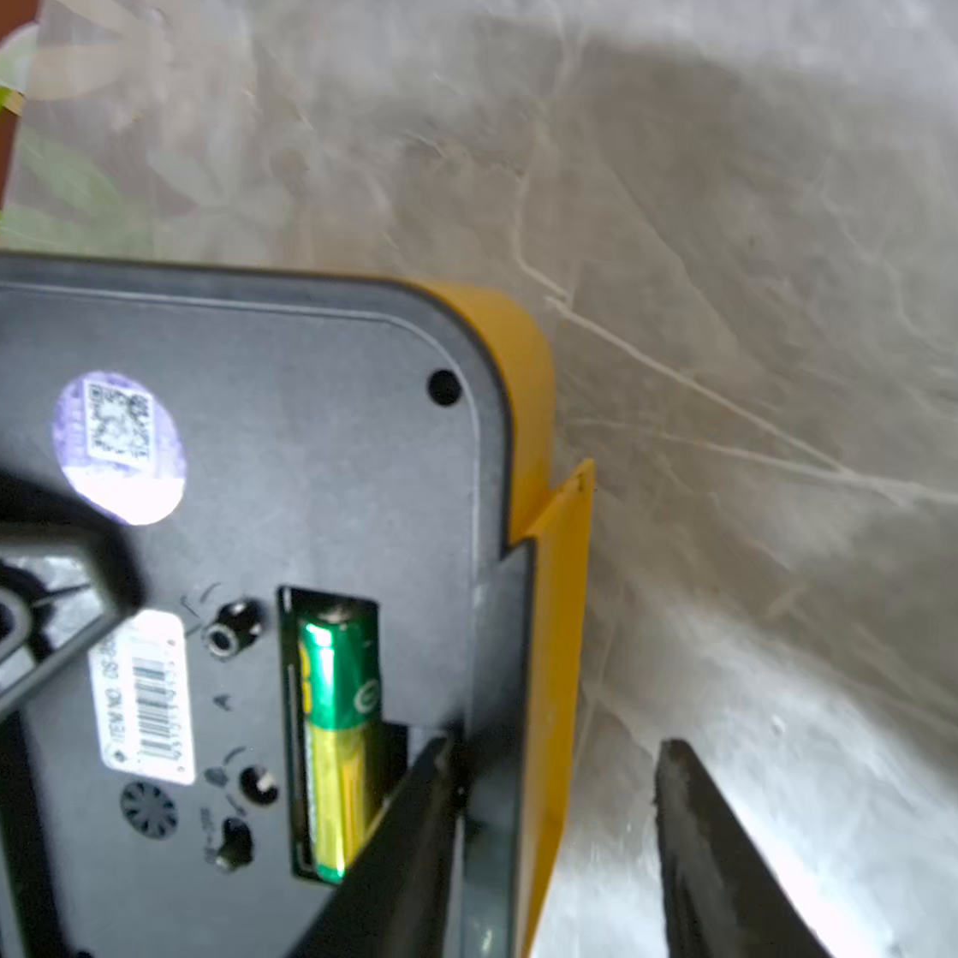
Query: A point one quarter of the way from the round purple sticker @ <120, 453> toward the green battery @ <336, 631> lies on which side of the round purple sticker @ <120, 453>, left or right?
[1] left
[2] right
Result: 2
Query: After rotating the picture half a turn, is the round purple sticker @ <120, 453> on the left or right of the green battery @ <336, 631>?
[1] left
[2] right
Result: 2
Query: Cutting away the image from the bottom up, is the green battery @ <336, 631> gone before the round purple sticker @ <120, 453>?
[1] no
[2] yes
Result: 2
